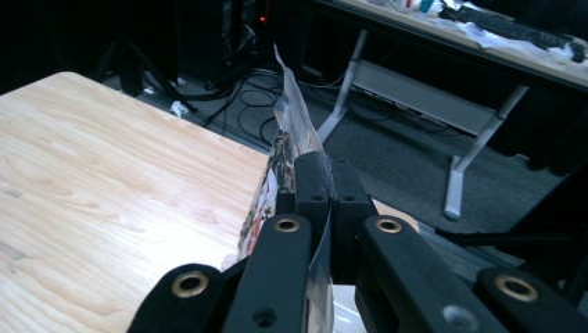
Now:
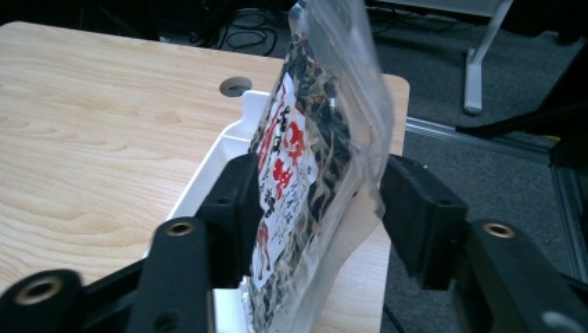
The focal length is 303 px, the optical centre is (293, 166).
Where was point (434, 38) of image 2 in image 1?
[426, 137]
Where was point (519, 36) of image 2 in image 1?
[496, 153]
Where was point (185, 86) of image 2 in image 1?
[223, 184]
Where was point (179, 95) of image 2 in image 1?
[217, 192]
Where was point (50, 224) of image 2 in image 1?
[83, 316]
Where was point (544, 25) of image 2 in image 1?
[517, 149]
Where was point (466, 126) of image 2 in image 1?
[445, 230]
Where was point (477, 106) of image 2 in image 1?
[456, 212]
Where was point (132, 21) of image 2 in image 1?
[157, 60]
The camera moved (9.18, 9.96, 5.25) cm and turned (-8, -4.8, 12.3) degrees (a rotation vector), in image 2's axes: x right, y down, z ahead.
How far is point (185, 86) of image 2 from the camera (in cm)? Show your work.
Same point in image 1: (223, 184)
Lens distortion: small
Corrected for the turn = (223, 184) rotated by (8, 4.8, -12.3) degrees = (250, 154)
Disparity in y = 154 - 86 = 68 px
Pixels from centre = 154 - 166 = -12 px
Depth = (focal length * move down - pixels from centre * move ahead) / disparity = (303 * 9.96 - (-12) * 5.25) / 68 = (3017.88 - (-63)) / 68 = 3080.88 / 68 = 45.3 cm
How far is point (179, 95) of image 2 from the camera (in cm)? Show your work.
Same point in image 1: (217, 192)
Lens distortion: small
Corrected for the turn = (217, 192) rotated by (8, 4.8, -12.3) degrees = (246, 162)
Disparity in x = 246 - 179 = 67 px
Pixels from centre = 246 - 293 = -47 px
Depth = (focal length * move right - pixels from centre * move ahead) / disparity = (303 * 9.18 - (-47) * 5.25) / 67 = (2781.54 - (-246.75)) / 67 = 3028.29 / 67 = 45.2 cm
